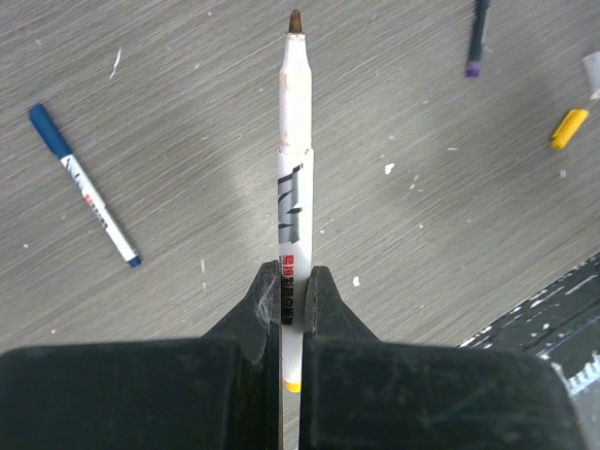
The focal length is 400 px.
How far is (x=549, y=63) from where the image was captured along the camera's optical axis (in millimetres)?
380

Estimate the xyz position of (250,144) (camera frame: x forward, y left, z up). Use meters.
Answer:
(0.336, 0.041, 0.067)

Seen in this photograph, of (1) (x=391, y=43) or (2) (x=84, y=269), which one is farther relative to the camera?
(1) (x=391, y=43)

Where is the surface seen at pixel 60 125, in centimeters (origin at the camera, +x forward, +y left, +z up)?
(30.5, 18.5, 7.7)

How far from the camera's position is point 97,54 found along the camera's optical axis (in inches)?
11.97

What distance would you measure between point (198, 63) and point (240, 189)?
106mm

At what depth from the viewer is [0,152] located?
300 millimetres

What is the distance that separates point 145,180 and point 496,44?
33.4cm

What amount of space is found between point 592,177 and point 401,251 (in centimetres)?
21.6

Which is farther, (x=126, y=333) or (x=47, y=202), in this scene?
(x=126, y=333)

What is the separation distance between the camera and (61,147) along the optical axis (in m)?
0.300

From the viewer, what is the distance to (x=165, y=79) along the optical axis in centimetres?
31.6

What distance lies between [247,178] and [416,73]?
176 millimetres

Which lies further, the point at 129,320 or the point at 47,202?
the point at 129,320

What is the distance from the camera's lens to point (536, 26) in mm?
372

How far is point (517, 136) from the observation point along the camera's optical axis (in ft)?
1.258

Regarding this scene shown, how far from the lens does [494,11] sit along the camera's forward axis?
1.190 feet

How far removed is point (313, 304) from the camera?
10.5cm

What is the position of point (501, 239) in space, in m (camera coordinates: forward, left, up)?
(0.395, -0.198, -0.014)

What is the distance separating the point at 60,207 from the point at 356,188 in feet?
0.802

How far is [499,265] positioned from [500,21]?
0.229m
